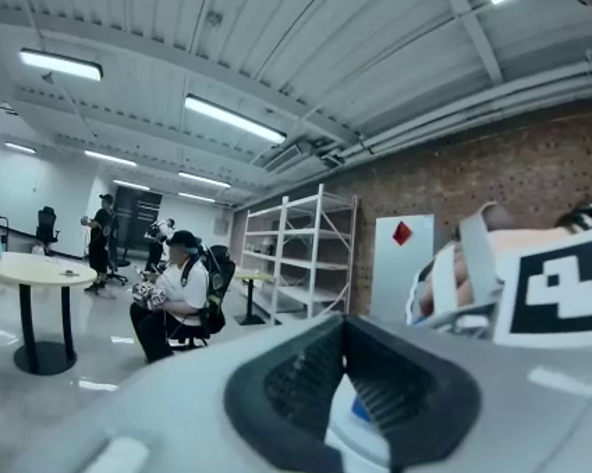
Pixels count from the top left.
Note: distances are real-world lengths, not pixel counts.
Between the spot at (244, 192) and the spot at (176, 82), the distance is 10.7 ft.
Comparing the spot at (524, 178) and the spot at (176, 82), the smaller distance from the camera belongs to the spot at (524, 178).
The distance from the camera to the spot at (261, 63) comes out to 5.1 ft.
Measured from the camera, the spot at (350, 298) is 8.4 ft away.
Relative to the camera, the spot at (244, 192) sits at a depth of 16.7 ft.
The camera is separated from the spot at (375, 21) by 3.1 ft.
The spot at (456, 106) has a depth from the camera of 3.9 ft.
